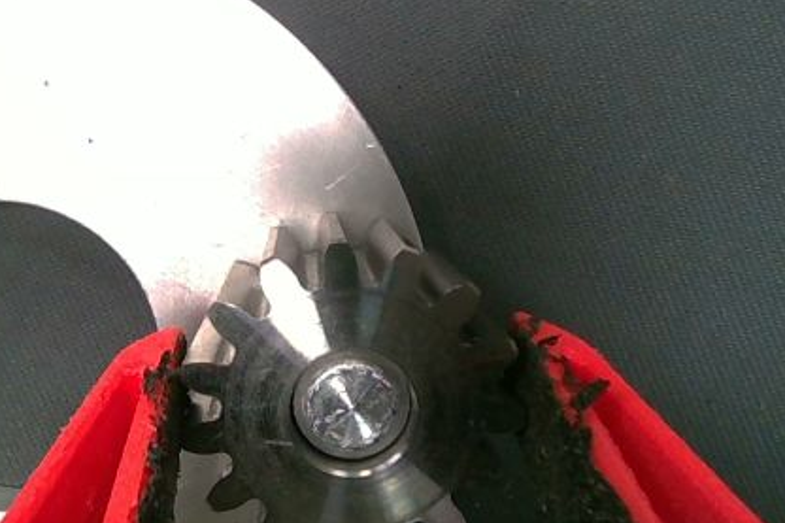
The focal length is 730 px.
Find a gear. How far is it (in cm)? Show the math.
Location: (346, 365)
Edges: (201, 330), (468, 454)
Apparent size = sqrt((468 - 201)^2 + (454 - 330)^2) = 294 px
Physical size ≈ 3.5 cm
Depth = focal length * physical size / apparent size = 730 * 3.5 / 294 = 8.7 cm
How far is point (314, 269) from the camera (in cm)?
9.6
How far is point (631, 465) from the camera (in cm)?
7.2
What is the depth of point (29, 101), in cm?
11.2
